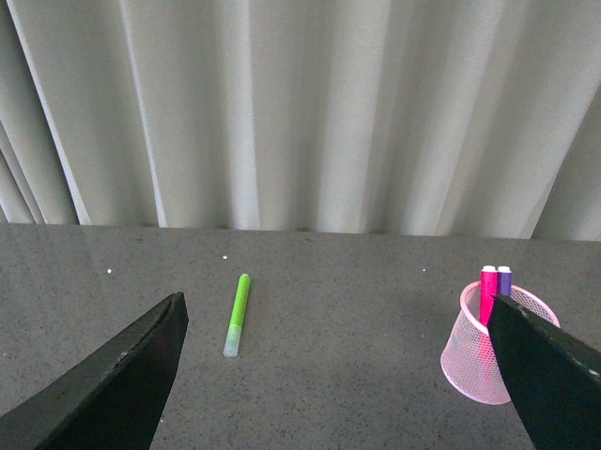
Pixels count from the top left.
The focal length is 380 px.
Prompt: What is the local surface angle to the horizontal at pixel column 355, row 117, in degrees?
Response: 88

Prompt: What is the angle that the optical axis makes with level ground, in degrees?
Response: 31

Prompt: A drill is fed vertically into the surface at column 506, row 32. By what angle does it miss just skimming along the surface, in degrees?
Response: 3

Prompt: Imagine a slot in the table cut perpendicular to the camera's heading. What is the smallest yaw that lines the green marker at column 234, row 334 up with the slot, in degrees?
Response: 89

